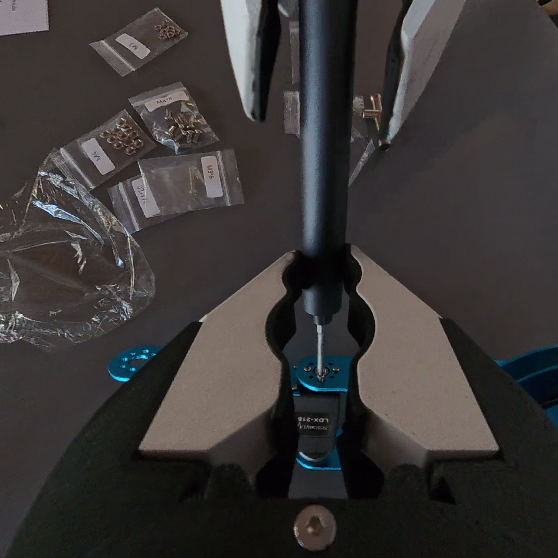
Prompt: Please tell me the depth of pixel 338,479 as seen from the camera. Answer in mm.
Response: 196 millimetres.

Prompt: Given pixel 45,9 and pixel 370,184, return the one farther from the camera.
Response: Pixel 45,9.

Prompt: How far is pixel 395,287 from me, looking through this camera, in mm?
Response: 104 millimetres.

